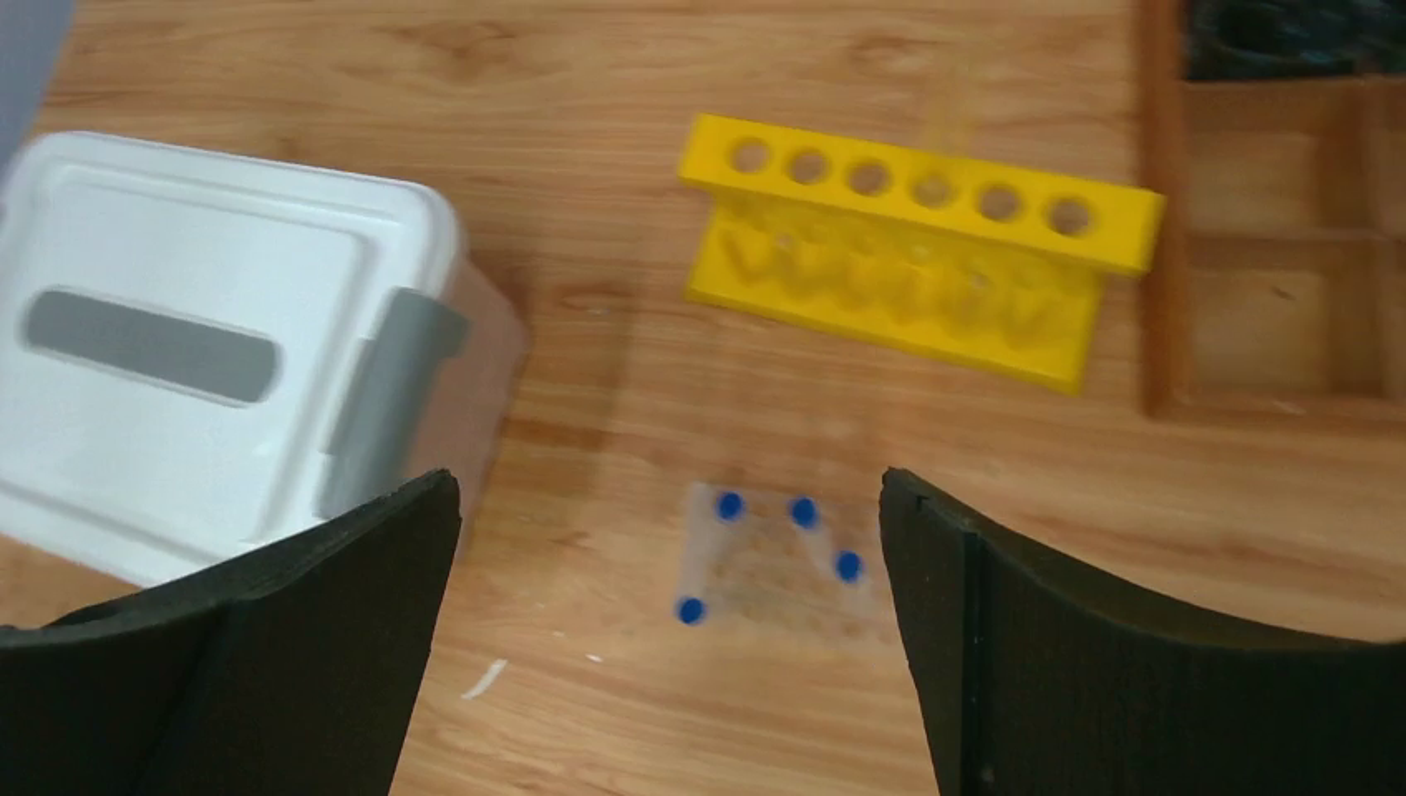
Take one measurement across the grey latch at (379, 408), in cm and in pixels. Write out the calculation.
Actual span ≈ 3.2 cm
Edge pixels: (349, 395), (417, 425)
Span in pixels = sqrt((417 - 349)^2 + (425 - 395)^2) = 74 px
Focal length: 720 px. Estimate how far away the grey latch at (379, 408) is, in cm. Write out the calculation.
Depth = focal length * actual span / span in pixels = 720 * 3.2 / 74 = 31.1 cm
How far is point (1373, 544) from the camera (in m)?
0.35
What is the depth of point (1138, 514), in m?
0.38
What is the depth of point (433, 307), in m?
0.32
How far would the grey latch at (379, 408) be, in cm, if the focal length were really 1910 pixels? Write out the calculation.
Depth = focal length * actual span / span in pixels = 1910 * 3.2 / 74 = 82.6 cm
